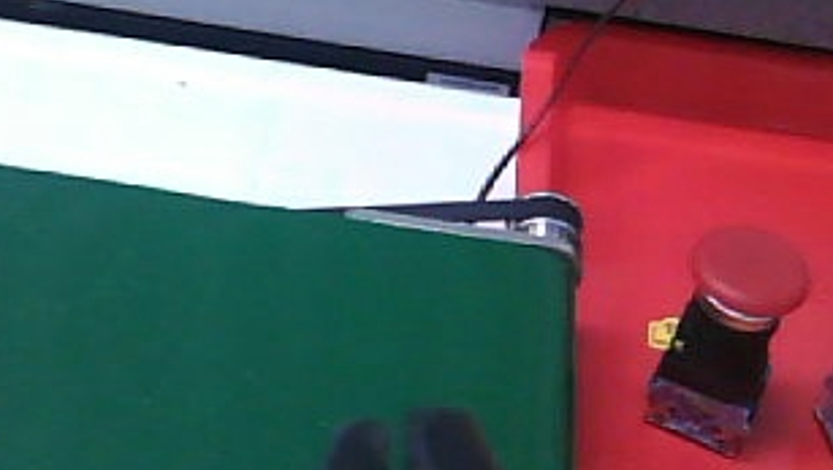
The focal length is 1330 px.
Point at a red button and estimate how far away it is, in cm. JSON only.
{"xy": [752, 273], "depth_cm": 42.5}
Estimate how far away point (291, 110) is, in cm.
58.4
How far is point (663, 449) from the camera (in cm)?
46.5
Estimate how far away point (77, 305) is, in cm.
40.0
